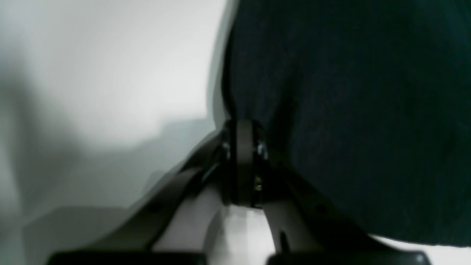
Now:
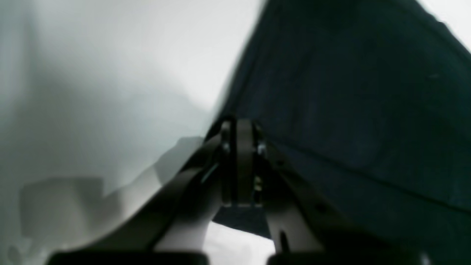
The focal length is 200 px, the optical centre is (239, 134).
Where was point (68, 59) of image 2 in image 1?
out of view
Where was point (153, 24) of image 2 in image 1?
out of view
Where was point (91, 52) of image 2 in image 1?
out of view
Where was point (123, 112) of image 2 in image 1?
out of view
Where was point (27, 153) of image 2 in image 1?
out of view
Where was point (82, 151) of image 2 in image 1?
out of view
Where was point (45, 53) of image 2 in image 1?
out of view
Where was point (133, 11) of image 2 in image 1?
out of view
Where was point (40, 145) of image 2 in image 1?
out of view
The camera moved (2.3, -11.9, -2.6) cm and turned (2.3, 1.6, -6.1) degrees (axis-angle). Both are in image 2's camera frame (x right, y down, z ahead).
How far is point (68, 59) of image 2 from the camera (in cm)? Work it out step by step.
Same point in image 1: out of view, so can't triangulate
Depth: about 15.9 cm
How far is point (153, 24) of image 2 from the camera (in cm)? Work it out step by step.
Same point in image 1: out of view, so can't triangulate
Depth: about 17.7 cm
